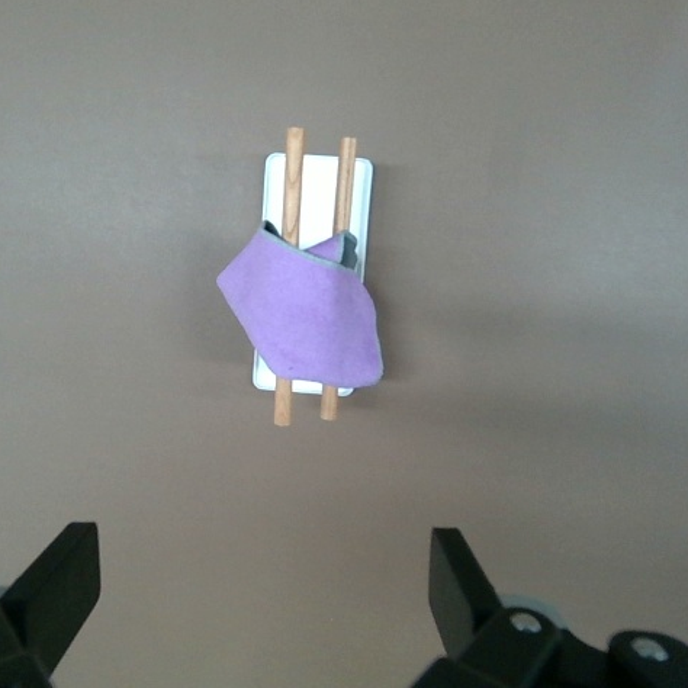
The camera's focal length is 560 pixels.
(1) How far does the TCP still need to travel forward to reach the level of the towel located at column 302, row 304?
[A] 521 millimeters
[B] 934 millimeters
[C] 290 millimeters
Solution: [C]
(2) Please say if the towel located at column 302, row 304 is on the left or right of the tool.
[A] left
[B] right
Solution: [B]
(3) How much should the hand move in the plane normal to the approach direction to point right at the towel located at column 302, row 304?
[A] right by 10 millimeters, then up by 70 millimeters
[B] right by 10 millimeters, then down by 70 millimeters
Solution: [A]
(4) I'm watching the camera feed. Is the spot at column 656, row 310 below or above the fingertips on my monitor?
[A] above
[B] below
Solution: [A]
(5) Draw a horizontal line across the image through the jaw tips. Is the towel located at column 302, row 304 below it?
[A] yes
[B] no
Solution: [B]
